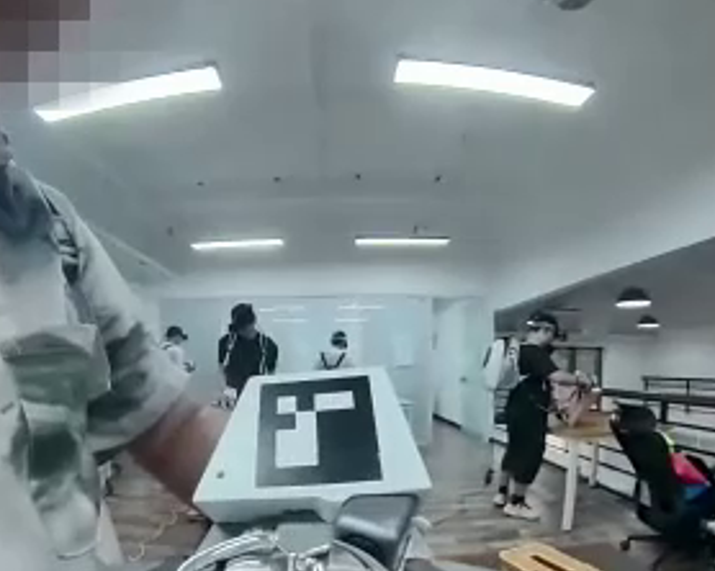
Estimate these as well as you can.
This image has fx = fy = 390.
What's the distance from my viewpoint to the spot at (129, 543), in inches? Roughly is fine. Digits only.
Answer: 81
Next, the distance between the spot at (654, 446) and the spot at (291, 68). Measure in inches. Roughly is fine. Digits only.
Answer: 148
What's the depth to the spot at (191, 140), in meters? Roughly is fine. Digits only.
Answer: 4.10
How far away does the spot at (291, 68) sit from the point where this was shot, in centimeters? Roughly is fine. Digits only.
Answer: 327
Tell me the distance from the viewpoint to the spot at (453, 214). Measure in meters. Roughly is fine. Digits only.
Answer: 6.25
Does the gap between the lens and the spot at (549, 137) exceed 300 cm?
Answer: yep
